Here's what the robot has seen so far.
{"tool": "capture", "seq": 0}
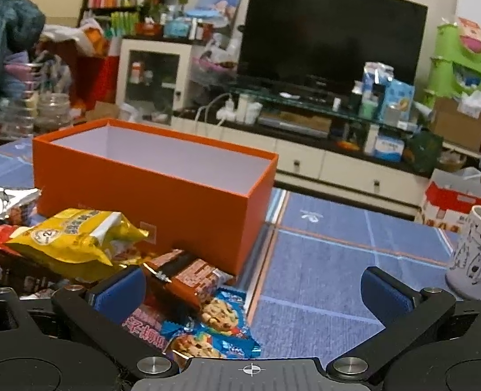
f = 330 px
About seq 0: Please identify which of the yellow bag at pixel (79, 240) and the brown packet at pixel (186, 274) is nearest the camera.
yellow bag

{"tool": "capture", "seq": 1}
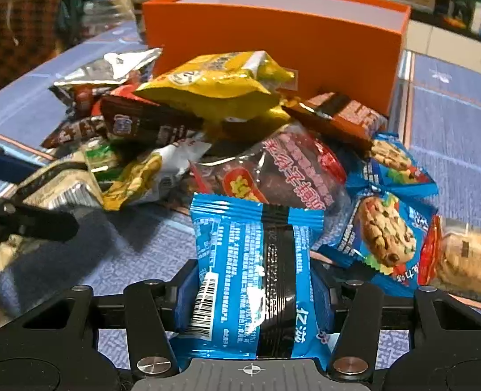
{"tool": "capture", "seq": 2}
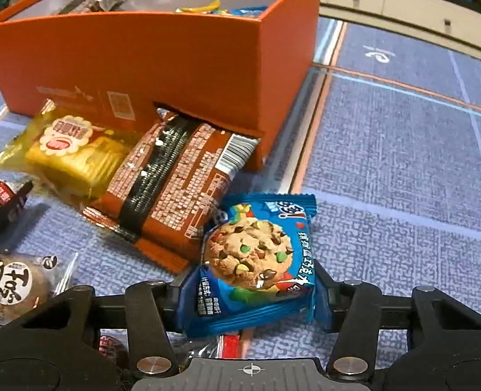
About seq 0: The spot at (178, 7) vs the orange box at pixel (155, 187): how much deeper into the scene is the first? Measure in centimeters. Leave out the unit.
160.2

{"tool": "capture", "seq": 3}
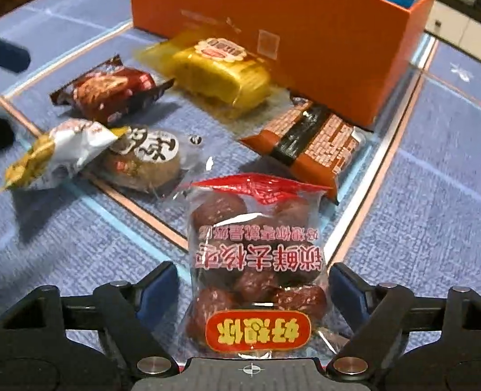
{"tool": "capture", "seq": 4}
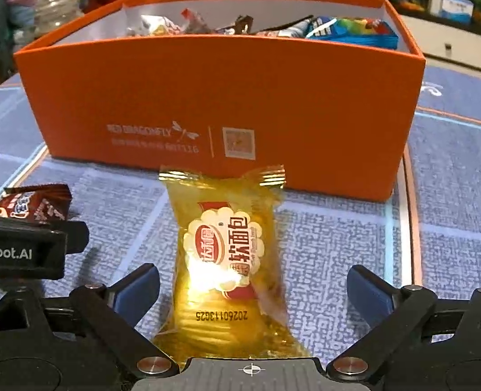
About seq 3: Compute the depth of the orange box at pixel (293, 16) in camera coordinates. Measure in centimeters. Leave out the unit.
21.6

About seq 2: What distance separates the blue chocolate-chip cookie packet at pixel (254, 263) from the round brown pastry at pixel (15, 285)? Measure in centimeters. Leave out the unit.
12.0

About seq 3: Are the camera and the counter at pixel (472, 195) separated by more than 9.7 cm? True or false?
true

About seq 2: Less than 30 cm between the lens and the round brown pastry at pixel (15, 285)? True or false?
true

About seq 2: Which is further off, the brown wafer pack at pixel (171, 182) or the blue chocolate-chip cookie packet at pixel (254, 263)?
brown wafer pack

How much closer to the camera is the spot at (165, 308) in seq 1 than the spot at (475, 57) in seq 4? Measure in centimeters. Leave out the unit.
96.8

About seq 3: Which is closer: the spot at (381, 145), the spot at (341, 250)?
spot at (341, 250)

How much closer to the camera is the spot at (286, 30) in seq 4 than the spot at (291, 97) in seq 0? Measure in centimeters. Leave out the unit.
144.4

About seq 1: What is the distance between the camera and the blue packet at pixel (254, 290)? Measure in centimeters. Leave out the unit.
11.1

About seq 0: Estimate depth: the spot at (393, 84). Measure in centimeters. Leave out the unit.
145.1

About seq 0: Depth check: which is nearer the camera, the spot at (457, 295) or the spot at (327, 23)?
spot at (457, 295)

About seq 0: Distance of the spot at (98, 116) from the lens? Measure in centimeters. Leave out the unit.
157.5

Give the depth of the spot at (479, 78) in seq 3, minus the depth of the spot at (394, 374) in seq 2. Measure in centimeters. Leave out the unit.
28.9

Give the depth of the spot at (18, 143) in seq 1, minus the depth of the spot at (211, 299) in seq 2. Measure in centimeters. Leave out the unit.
19.4

